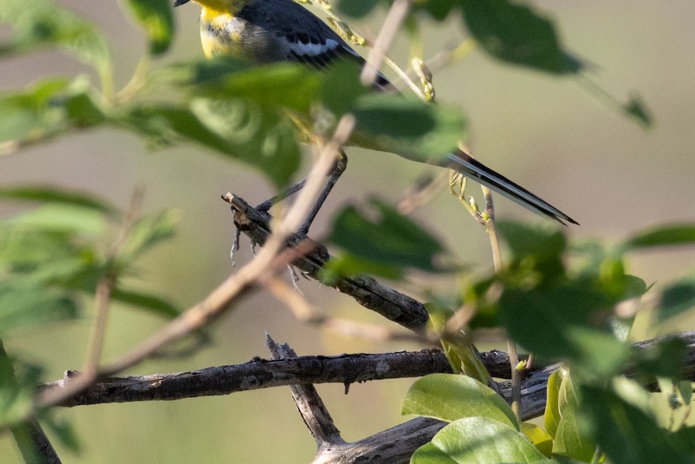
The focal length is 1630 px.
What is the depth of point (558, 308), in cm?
32.7
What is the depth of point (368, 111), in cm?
32.4
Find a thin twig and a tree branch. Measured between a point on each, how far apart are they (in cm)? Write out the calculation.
Thin twig: pixel (309, 403), depth ~ 54.3 cm
Tree branch: pixel (345, 285), depth ~ 54.5 cm
Offset across the image ~ 4.1 cm
Depth offset = 54.5 - 54.3 = 0.2 cm
Distance = sqrt(offset across the image**2 + depth offset**2) = sqrt(4.1**2 + 0.2**2) = 4.1 cm
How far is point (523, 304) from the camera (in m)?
0.33
